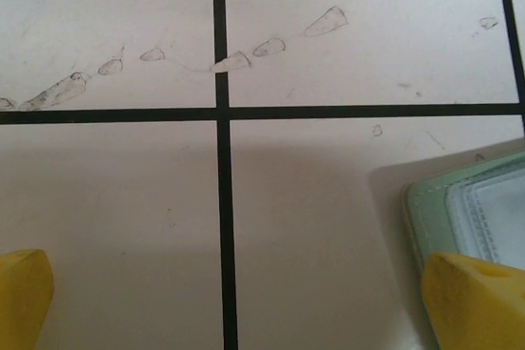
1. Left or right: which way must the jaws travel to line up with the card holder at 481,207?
right
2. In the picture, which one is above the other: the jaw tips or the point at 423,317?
the jaw tips
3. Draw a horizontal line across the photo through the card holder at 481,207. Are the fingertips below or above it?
below
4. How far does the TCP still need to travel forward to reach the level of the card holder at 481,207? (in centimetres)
2.3 cm
